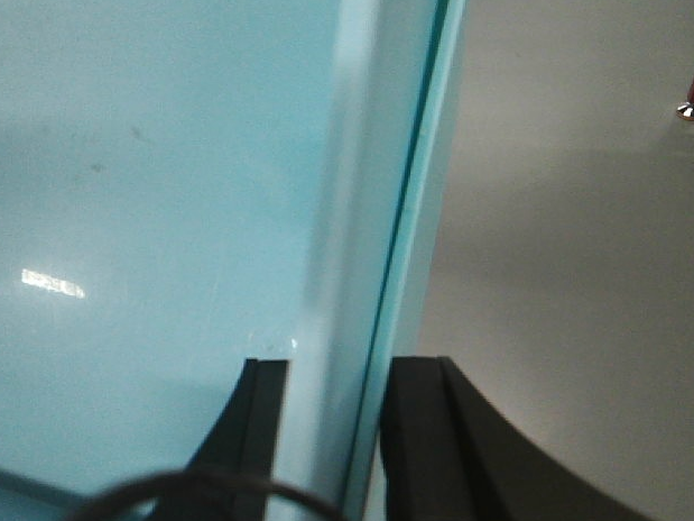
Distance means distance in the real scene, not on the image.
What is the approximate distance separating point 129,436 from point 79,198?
0.277 feet

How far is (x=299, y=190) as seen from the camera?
0.18 m

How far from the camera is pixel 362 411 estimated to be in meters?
0.11

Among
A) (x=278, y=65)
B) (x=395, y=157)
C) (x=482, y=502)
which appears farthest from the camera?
(x=278, y=65)

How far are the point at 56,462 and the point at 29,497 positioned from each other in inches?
0.83

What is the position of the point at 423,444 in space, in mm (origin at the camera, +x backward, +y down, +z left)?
(-89, 29, -12)

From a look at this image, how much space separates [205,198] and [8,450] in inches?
4.75

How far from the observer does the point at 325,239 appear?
0.263 feet

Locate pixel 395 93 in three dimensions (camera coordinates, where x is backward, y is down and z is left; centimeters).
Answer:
(-9.7, -2.9, -0.8)

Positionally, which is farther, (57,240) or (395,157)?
(57,240)

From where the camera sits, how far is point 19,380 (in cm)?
20.0

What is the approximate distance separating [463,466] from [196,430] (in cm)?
12.7

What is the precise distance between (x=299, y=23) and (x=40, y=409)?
0.530 feet

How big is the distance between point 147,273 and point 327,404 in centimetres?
12.5

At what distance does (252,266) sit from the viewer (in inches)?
7.36

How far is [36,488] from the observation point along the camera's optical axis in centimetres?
20.7

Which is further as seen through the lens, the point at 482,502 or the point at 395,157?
the point at 395,157

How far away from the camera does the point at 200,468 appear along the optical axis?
0.260 ft

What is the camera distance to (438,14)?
0.12 m

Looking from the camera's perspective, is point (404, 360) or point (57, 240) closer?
point (404, 360)

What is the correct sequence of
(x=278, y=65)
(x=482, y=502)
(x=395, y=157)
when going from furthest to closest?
(x=278, y=65) > (x=395, y=157) > (x=482, y=502)

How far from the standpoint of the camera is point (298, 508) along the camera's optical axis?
8.0cm

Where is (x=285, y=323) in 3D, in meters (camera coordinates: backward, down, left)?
(-0.186, 0.021, 0.021)
